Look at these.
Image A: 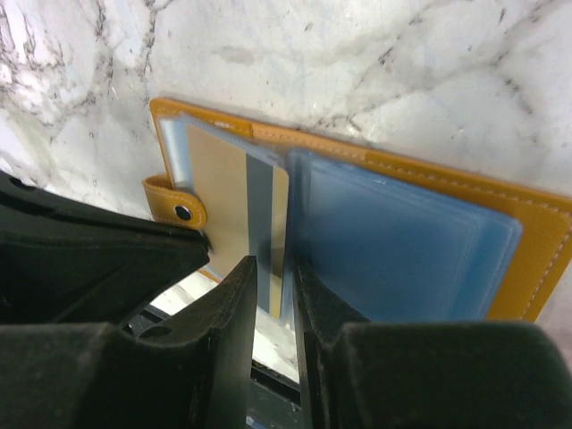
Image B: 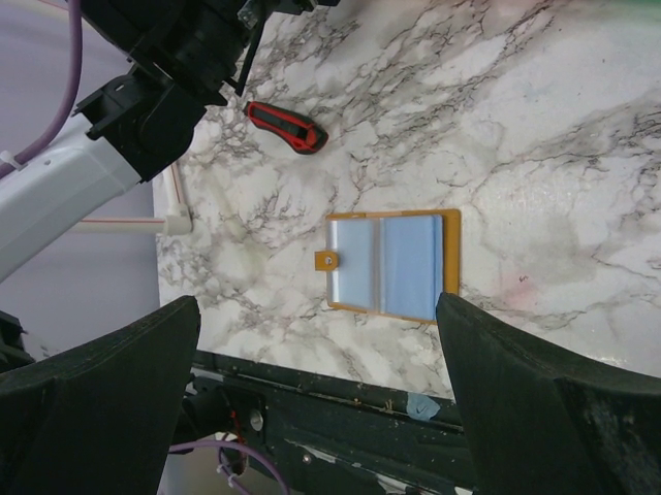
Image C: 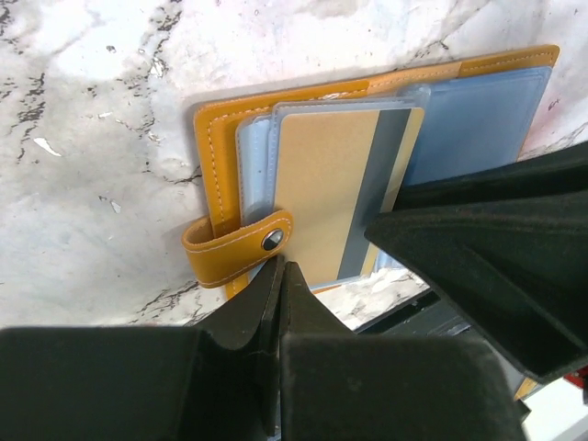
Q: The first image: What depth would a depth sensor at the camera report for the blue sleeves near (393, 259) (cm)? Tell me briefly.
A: I'd estimate 11.6 cm.
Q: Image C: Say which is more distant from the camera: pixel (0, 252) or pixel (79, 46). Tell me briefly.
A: pixel (0, 252)
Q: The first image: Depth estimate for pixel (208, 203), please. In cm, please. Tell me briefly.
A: I'd estimate 16.0 cm.
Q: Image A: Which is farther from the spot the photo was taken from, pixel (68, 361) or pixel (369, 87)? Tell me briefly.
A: pixel (369, 87)
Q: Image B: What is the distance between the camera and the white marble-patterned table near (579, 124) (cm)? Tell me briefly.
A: I'd say 28.4 cm.
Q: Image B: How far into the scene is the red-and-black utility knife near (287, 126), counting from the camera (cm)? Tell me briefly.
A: The camera is 47.5 cm from the red-and-black utility knife near (287, 126).
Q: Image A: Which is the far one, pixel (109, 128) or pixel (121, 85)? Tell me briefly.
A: Pixel (109, 128) is further away.
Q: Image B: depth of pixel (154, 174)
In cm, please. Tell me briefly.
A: I'd say 33.3 cm.
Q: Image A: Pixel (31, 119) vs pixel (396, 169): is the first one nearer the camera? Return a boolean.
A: false
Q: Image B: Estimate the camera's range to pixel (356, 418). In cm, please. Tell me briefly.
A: About 44.4 cm.
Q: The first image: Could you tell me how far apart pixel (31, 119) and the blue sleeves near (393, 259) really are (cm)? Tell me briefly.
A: That's roughly 28.1 cm.
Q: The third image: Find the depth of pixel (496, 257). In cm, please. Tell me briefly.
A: Somewhere near 12.0 cm.
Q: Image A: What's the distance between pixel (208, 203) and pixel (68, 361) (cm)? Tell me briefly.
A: About 13.0 cm.
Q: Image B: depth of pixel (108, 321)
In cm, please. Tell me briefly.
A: Estimated at 77.5 cm.
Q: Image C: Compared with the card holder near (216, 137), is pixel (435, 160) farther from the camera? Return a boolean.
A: true
